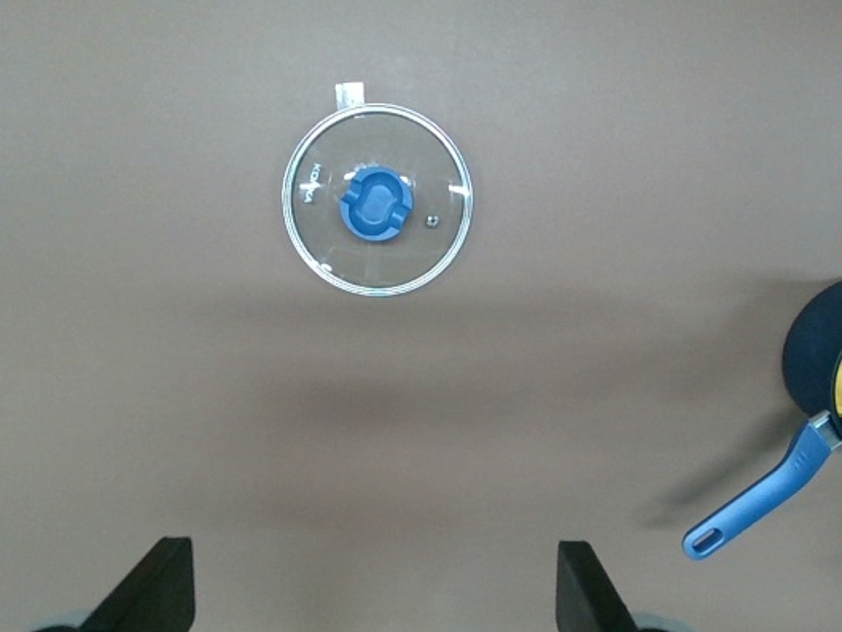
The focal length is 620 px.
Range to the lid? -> About 521mm.
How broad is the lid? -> Probably around 172mm.
